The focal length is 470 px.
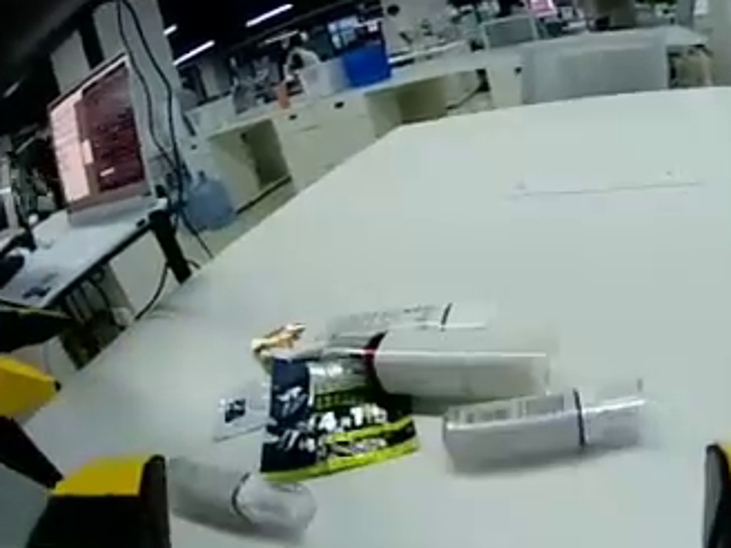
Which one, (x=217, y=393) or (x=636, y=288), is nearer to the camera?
(x=636, y=288)

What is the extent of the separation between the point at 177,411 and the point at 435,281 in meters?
0.292

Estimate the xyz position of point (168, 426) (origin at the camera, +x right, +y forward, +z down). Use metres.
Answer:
(-0.190, 0.400, 0.144)

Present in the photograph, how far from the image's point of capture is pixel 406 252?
0.555 meters

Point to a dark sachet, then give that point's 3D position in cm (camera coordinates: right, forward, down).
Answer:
(328, 411), at (-3.0, 34.7, 10.4)

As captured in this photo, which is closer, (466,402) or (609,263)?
(466,402)

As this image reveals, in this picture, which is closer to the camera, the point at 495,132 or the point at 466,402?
the point at 466,402

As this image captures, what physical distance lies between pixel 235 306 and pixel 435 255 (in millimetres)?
260

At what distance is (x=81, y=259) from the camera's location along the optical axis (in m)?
0.565

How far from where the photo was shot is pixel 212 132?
3520 millimetres

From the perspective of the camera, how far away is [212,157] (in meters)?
3.619

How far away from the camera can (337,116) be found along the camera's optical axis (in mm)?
2802

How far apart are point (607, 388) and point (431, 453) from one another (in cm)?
11.8

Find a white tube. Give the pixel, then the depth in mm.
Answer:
(460, 370), 301 mm

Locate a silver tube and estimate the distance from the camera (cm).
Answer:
(540,424), 24.5 cm

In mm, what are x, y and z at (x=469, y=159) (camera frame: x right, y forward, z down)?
(182, 802, -205)

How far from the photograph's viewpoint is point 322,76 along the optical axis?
291.5cm

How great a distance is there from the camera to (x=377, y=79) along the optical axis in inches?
114.56

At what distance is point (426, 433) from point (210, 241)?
3.381m

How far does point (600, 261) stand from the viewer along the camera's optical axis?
400 millimetres
